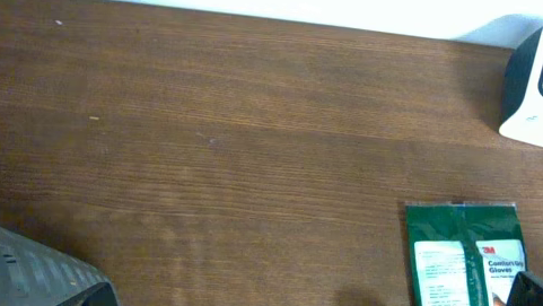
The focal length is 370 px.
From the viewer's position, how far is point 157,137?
41.1 cm

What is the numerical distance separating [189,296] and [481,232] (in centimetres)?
31.9

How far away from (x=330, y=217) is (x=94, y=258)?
9.39 inches

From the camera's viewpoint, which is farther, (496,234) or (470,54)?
(470,54)

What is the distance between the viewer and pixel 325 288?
0.365 metres

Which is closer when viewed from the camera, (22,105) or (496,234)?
(496,234)

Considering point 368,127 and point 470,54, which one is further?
point 470,54

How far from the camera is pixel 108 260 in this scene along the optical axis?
0.366 meters

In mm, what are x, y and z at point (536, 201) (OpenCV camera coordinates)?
(317, 58, 406)

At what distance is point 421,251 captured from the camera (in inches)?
14.76

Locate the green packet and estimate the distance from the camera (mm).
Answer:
(467, 285), 359 mm

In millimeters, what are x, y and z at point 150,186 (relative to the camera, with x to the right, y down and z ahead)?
(-124, 36, 392)

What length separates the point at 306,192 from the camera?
0.397m

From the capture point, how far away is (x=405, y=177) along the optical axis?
40.8cm

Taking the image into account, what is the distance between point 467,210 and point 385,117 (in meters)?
0.143

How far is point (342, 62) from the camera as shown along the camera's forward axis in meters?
0.454

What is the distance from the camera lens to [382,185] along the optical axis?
40.4 centimetres

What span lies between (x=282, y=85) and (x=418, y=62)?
0.589 feet
